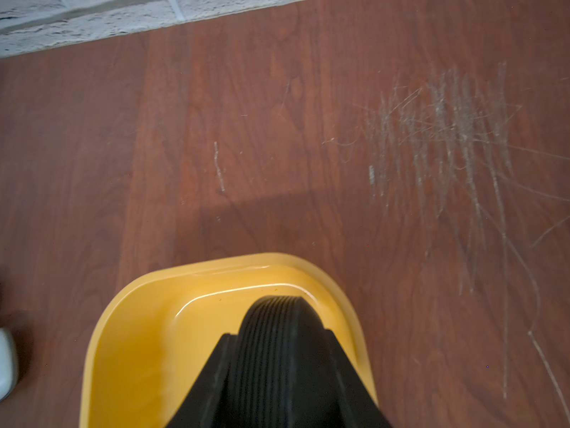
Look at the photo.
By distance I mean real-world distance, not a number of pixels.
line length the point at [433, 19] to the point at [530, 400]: 12 inches
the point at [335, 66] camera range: 10 inches
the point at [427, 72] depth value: 9 inches
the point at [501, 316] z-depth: 7 inches
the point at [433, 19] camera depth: 9 inches
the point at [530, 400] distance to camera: 6 inches
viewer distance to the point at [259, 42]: 10 inches
